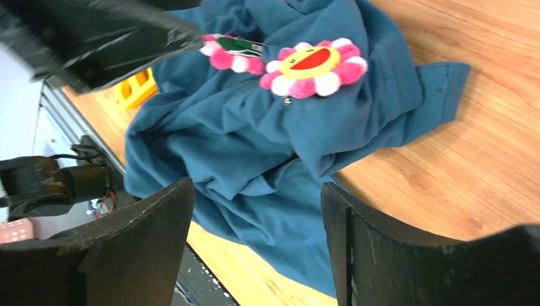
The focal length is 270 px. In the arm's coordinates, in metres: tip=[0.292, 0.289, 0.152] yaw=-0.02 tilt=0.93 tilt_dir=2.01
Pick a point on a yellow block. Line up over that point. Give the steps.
Yellow block: pixel (135, 89)
Where the gripper would land: (336, 160)
Gap right in the picture ≈ -0.283 m
Gap up in the picture ≈ 0.090 m
Picture right, in the arm's axes = (cos(yaw), sin(yaw)) = (cos(-0.02), sin(-0.02)) = (1.000, -0.020)
Picture up, in the arm's axes = (-sin(yaw), cos(yaw)) = (0.020, 1.000)
Move = gap right · picture right + gap up · picture up = -0.283 · (1.000, -0.020) + 0.090 · (0.020, 1.000) = (-0.281, 0.096) m
New position = tip + move = (0.292, 0.289) + (-0.281, 0.096) = (0.011, 0.385) m
Length of the move = √((-0.281)² + 0.096²) = 0.297 m
Already lined up (within 0.02 m)? 0.297 ≥ 0.02, so no
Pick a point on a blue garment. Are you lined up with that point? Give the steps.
Blue garment: pixel (216, 132)
Where the gripper would land: (336, 160)
Gap right in the picture ≈ -0.112 m
Gap up in the picture ≈ 0.028 m
Picture right, in the arm's axes = (cos(yaw), sin(yaw)) = (cos(-0.02), sin(-0.02)) = (1.000, -0.020)
Picture up, in the arm's axes = (-sin(yaw), cos(yaw)) = (0.020, 1.000)
Move = gap right · picture right + gap up · picture up = -0.112 · (1.000, -0.020) + 0.028 · (0.020, 1.000) = (-0.111, 0.030) m
New position = tip + move = (0.292, 0.289) + (-0.111, 0.030) = (0.181, 0.319) m
Length of the move = √((-0.111)² + 0.030²) = 0.115 m
Lined up (within 0.02 m)? 0.115 ≥ 0.02, so no
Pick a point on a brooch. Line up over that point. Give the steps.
Brooch: pixel (312, 69)
Where the gripper would land: (336, 160)
Gap right in the picture ≈ 0.016 m (measured parallel to the ground, though from here the point appears left of the landing spot)
Gap up in the picture ≈ 0.066 m
Picture right, in the arm's axes = (cos(yaw), sin(yaw)) = (cos(-0.02), sin(-0.02)) = (1.000, -0.020)
Picture up, in the arm's axes = (-sin(yaw), cos(yaw)) = (0.020, 1.000)
Move = gap right · picture right + gap up · picture up = 0.016 · (1.000, -0.020) + 0.066 · (0.020, 1.000) = (0.017, 0.066) m
New position = tip + move = (0.292, 0.289) + (0.017, 0.066) = (0.309, 0.355) m
Length of the move = √(0.017² + 0.066²) = 0.068 m
Already lined up (within 0.02 m)? 0.068 ≥ 0.02, so no
